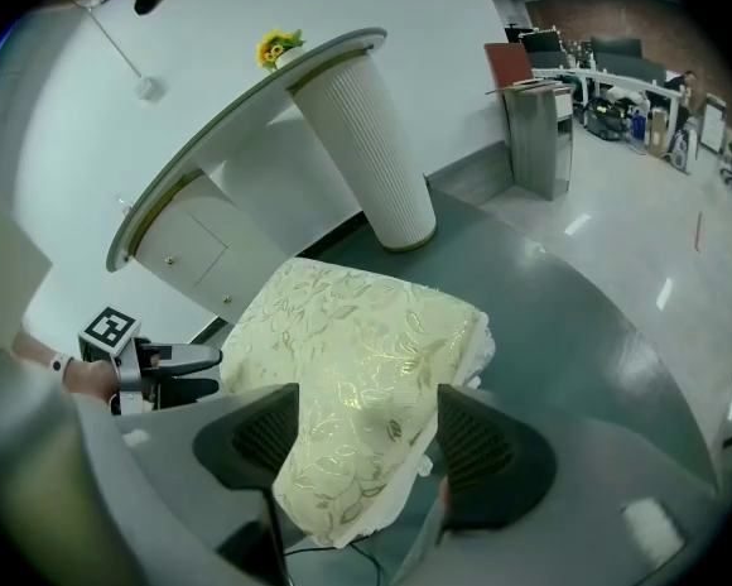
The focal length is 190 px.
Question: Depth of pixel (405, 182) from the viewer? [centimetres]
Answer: 59.1 centimetres

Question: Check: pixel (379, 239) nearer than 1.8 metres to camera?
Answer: Yes

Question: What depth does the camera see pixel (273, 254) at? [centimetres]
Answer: 68.5 centimetres

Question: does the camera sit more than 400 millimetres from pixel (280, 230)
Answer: Yes

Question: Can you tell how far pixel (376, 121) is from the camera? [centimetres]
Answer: 43.4 centimetres

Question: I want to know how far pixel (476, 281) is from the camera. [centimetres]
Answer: 58.3 centimetres

